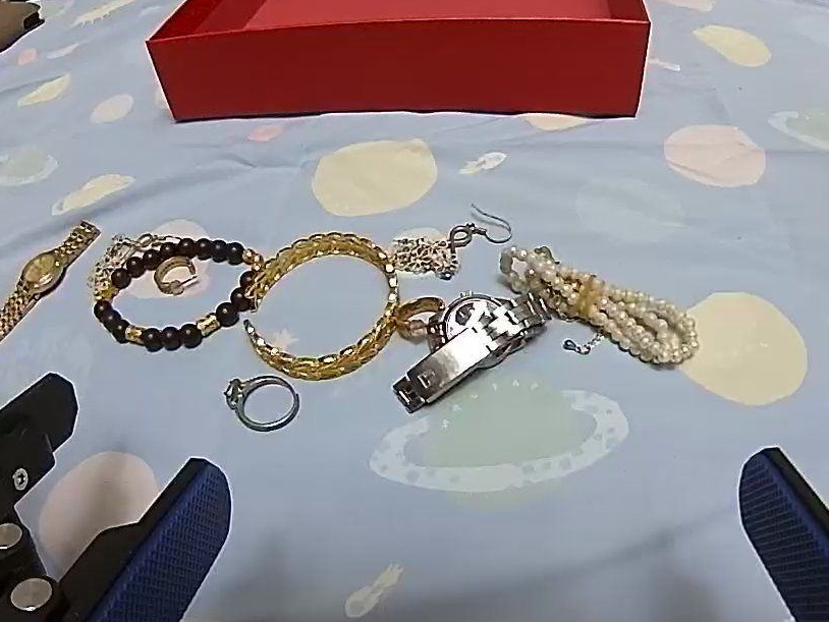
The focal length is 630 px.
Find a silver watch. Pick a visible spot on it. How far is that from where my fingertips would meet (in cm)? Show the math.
Where the fingertips would meet: at (484, 446), depth ≈ 12.9 cm
Silver watch: at (470, 347), depth ≈ 18.7 cm
Forward = object depth - fingertip depth = 18.7 - 12.9 = 5.8 cm
Right of the fingertips ≈ -0.4 cm
Down from the fingertips ≈ -1.4 cm
Straight-line distance = √(forward² + right² + down²) = √(5.8² + (-0.4)² + (-1.4)²) = 6.0 cm
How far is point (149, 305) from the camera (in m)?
0.217
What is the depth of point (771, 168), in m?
0.256
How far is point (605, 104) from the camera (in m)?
0.276
